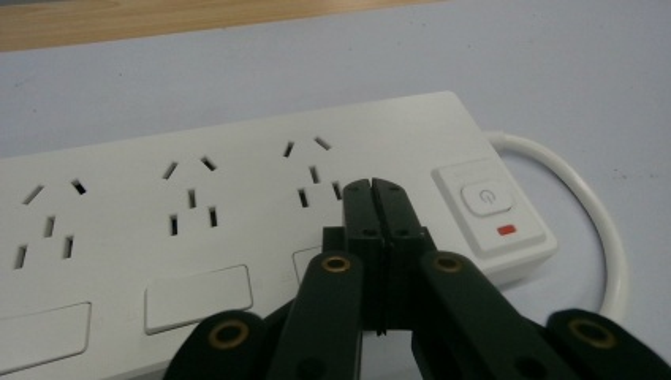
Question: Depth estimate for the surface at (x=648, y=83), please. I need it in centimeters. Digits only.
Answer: 21.7

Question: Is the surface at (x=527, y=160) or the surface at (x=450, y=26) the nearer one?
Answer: surface at (x=527, y=160)

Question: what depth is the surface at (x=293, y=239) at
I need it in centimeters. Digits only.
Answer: 11.3

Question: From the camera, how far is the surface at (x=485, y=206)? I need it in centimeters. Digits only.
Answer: 12.3

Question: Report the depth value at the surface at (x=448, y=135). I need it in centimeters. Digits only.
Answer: 14.6

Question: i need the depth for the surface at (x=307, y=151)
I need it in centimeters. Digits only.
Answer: 13.6

